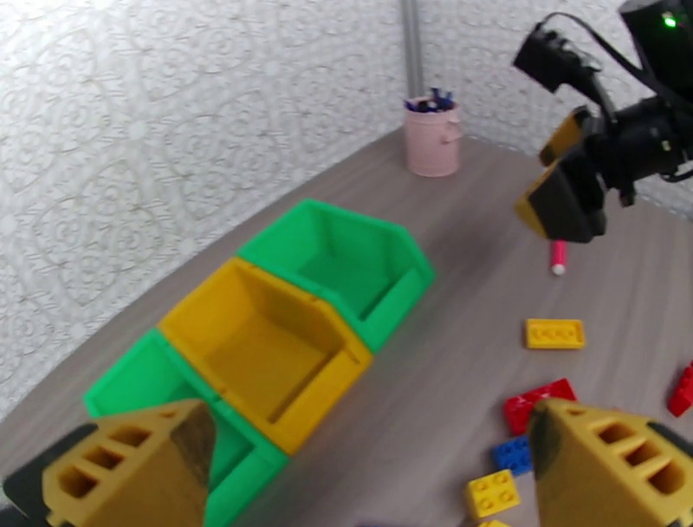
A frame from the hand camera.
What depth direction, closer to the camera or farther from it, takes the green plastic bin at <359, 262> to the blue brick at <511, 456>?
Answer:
Closer.
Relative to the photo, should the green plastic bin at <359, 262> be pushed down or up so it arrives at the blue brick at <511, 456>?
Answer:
Down.
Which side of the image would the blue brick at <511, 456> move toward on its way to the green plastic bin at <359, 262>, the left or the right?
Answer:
Left.
